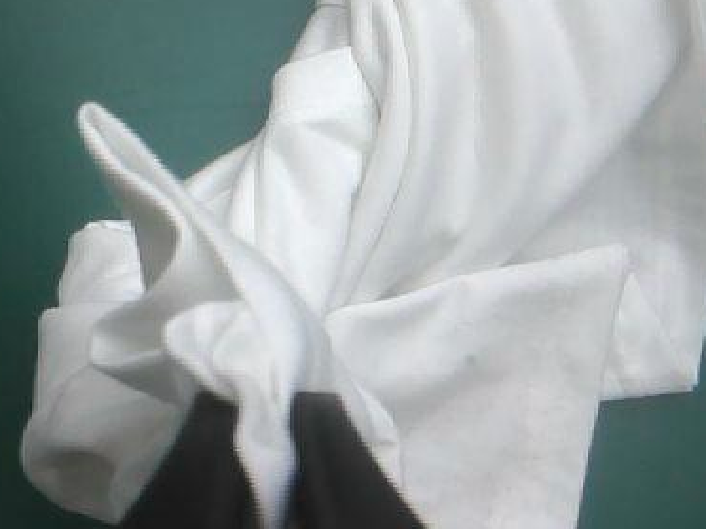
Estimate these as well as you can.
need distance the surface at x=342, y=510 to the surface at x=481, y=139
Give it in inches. approx. 8.8 in
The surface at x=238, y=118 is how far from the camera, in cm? approx. 33.5 cm
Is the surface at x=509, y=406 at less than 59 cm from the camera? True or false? true
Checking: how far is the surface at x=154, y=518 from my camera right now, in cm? approx. 8.6 cm
